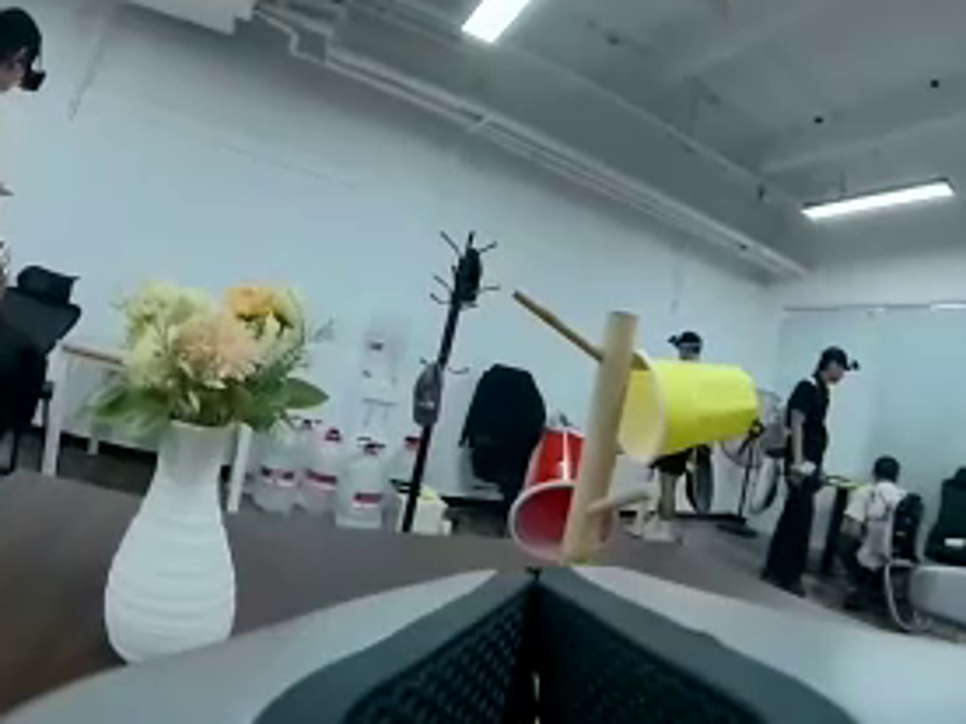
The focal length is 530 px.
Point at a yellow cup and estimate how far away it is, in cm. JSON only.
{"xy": [684, 403], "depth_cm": 30.0}
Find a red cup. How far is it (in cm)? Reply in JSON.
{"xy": [537, 515], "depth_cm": 34.0}
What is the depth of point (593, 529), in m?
0.301
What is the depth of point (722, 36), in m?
3.227
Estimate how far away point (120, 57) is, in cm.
271.3
